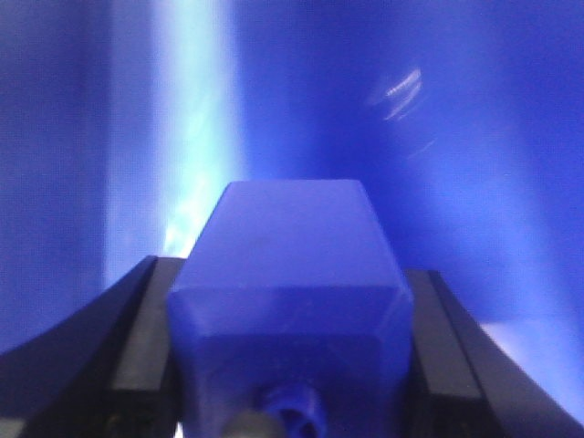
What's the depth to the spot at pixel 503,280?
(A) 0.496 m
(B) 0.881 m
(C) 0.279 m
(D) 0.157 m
C

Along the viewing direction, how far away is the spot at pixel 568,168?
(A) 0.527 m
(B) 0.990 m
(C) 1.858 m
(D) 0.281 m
D

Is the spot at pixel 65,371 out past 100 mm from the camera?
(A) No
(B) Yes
A

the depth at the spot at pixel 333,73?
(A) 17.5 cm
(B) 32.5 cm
B

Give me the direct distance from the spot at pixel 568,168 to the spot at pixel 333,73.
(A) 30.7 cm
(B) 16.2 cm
B

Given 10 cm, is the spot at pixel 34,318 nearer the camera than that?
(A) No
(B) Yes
A

